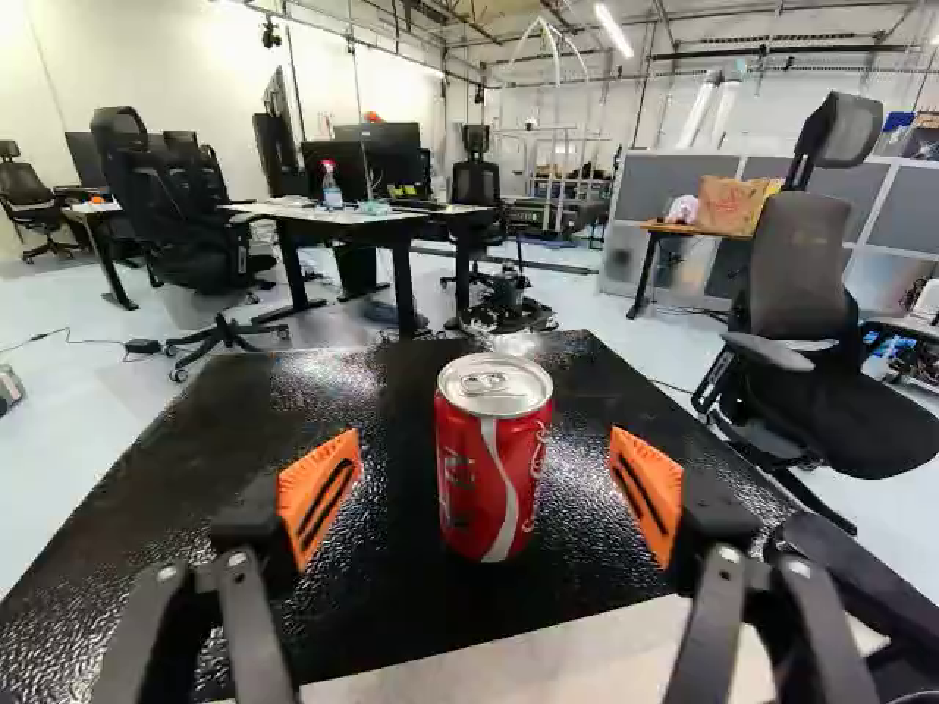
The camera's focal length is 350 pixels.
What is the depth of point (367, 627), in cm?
16.3
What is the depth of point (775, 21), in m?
5.128
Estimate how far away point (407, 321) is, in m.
2.147
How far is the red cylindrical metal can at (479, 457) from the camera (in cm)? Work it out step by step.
Real span ≈ 5.0 cm
Endpoints: (436, 457), (543, 457)
Apparent span = 543 - 436 = 107 px
Distance from the camera = focal length × real span / apparent span = 350 × 5.0 / 107 = 16.4 cm
